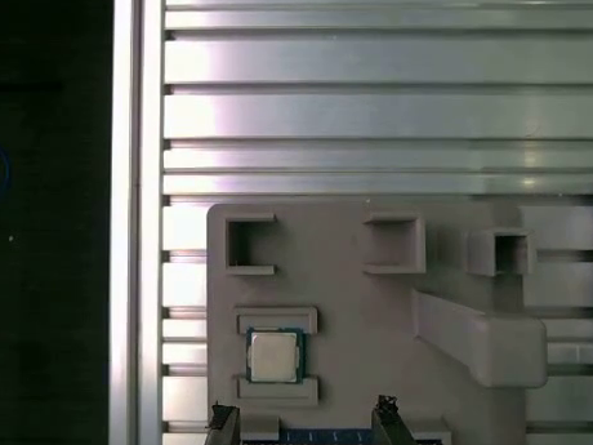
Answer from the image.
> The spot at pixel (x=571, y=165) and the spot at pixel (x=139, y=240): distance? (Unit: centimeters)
31.3 cm
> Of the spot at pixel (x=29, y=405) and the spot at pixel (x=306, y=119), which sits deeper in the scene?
the spot at pixel (x=29, y=405)
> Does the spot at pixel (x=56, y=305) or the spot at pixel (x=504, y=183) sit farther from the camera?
the spot at pixel (x=56, y=305)
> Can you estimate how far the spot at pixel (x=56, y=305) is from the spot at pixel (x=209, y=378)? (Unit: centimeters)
100.0 cm
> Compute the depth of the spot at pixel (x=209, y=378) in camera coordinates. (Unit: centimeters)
34.9 cm
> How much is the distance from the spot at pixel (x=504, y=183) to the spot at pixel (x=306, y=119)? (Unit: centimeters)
14.8 cm
